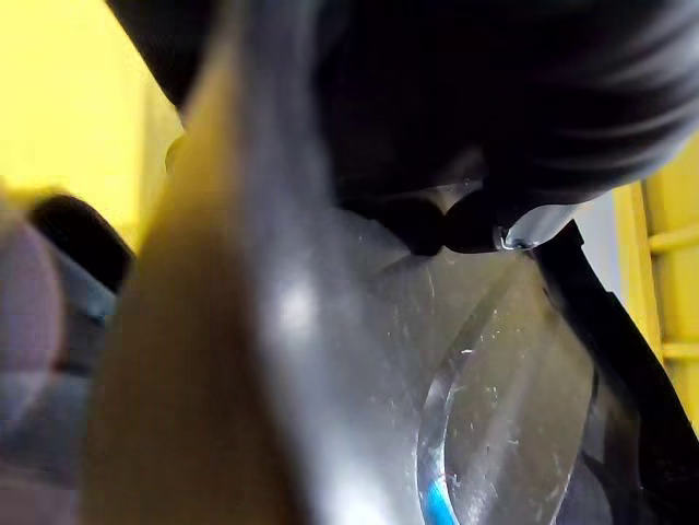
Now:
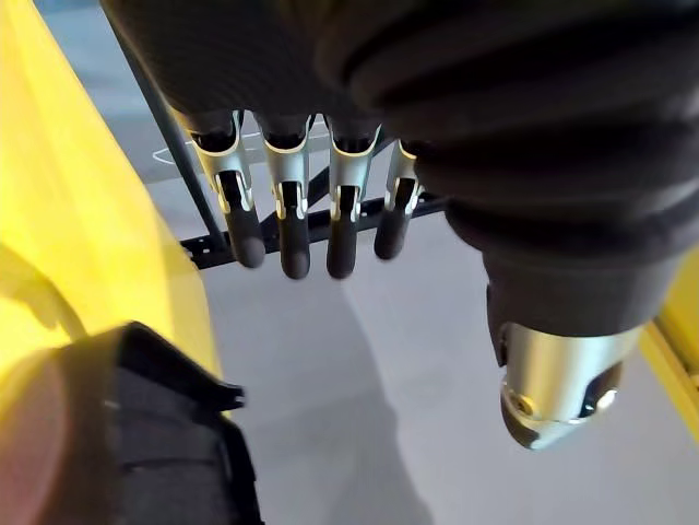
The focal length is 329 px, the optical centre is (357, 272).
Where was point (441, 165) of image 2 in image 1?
on the gripper
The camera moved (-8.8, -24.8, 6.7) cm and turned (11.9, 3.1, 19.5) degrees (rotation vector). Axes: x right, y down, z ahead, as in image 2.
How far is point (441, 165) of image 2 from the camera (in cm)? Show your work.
Match in image 1: it moves with the camera, so can't triangulate
Depth ≈ 7.0 cm
